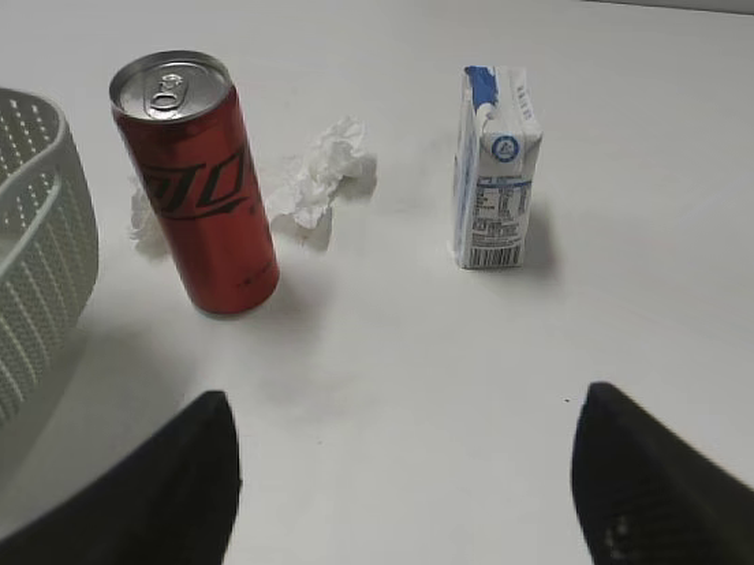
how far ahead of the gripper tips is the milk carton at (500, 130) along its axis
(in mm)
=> Only counting the approach direction, the milk carton at (500, 130) is forward of the fingertip plane by 247 millimetres.
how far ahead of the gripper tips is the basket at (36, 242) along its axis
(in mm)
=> Only counting the approach direction, the basket at (36, 242) is forward of the fingertip plane by 168 millimetres.
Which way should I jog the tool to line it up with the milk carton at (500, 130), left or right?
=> Compared with the jaws, the milk carton at (500, 130) is off to the right.
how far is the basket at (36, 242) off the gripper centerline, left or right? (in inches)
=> The sideways correction needed to align the end effector with the basket at (36, 242) is 5.9 inches to the left.
